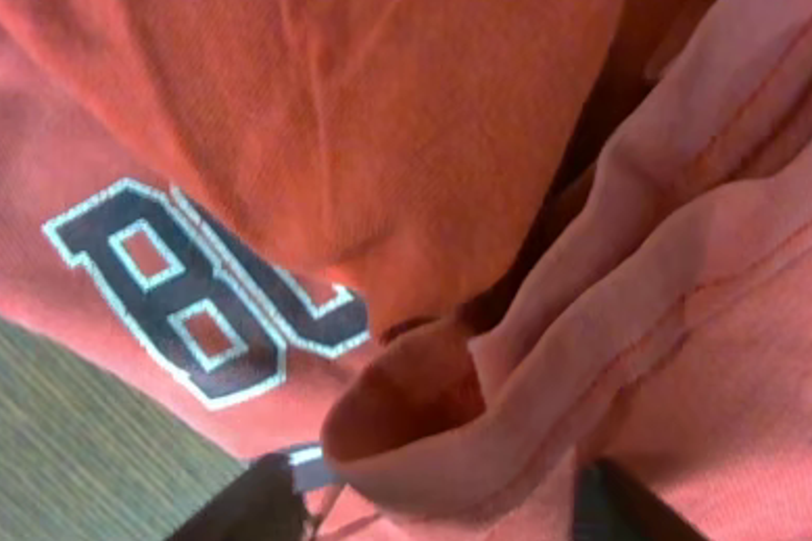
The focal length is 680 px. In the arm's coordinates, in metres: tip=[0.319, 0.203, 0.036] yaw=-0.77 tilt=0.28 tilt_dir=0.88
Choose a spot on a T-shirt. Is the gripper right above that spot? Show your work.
T-shirt: pixel (800, 331)
Where the gripper would land: (433, 491)
Gap right in the image: about 0.052 m
Gap up in the image: about 0.021 m
Image right, in the arm's axes = (cos(yaw), sin(yaw)) = (cos(-0.77), sin(-0.77)) = (0.718, -0.696)
Image up, in the arm's axes = (-sin(yaw), cos(yaw)) = (0.696, 0.718)
Move = gap right * image right + gap up * image up = 0.052 * (0.718, -0.696) + 0.021 * (0.696, 0.718) = (0.052, -0.021) m
Goal = tip + move = (0.319, 0.203) + (0.052, -0.021) = (0.371, 0.182) m
Length of the move = sqrt(0.052^2 + (-0.021)^2) = 0.056 m
Lined up (within 0.02 m)? 0.056 >= 0.02, so no
